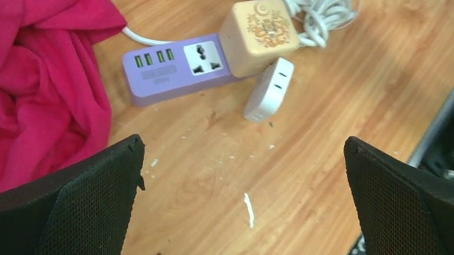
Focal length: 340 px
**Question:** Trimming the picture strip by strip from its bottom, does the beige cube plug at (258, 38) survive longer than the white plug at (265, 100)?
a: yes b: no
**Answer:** a: yes

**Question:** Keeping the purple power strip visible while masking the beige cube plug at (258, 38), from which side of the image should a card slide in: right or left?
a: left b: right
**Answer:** b: right

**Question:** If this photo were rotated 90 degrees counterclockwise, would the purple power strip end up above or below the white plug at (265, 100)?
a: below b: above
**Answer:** a: below

